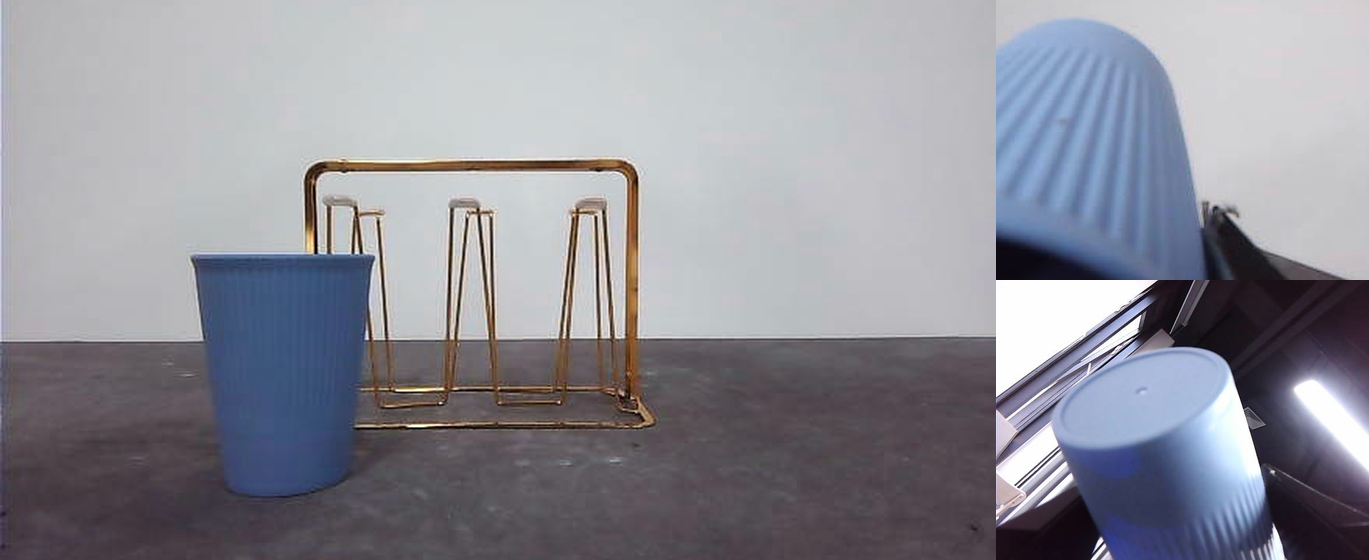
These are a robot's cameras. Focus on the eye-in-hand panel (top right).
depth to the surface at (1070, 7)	1.13 meters
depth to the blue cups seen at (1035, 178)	0.09 meters
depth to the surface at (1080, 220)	0.08 meters
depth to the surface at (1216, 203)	1.05 meters
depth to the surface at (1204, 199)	1.07 meters
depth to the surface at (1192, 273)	0.09 meters
